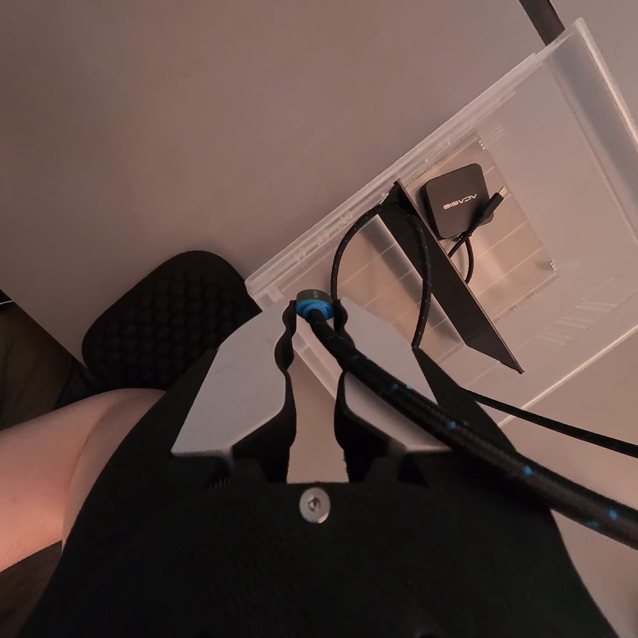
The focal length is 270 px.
Estimate the distance from the camera to pixel (612, 399). Report lengths in cm.
Answer:
33.5 cm
Estimate the distance from the camera to pixel (385, 290). Report lengths in cm.
Answer:
29.6 cm
Estimate the distance from the camera to pixel (195, 384). Report lengths in cm.
Answer:
8.1 cm
Estimate the distance from the camera to pixel (609, 399). Report lengths in cm.
Answer:
33.5 cm
Estimate the distance from the camera to pixel (531, 573). Report lengths in cm.
Answer:
4.2 cm
Estimate the distance from the camera to pixel (38, 17). Report lengths in cm.
Answer:
24.0 cm
Quick one: depth of pixel (37, 46) (cm)?
Answer:
24.3 cm
